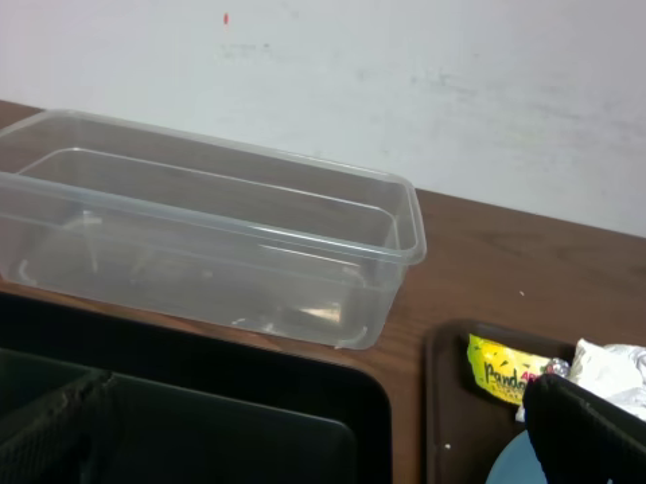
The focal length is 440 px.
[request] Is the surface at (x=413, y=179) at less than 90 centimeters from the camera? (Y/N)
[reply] Y
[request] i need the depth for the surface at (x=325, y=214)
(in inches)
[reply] 15.5 inches
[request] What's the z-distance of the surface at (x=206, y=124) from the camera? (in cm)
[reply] 60.0 centimeters
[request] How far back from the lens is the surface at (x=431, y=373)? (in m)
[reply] 0.315 meters
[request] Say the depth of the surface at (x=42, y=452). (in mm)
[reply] 74 millimeters
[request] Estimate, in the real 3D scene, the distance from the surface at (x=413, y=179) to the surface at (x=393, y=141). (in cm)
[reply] 6.2 centimeters
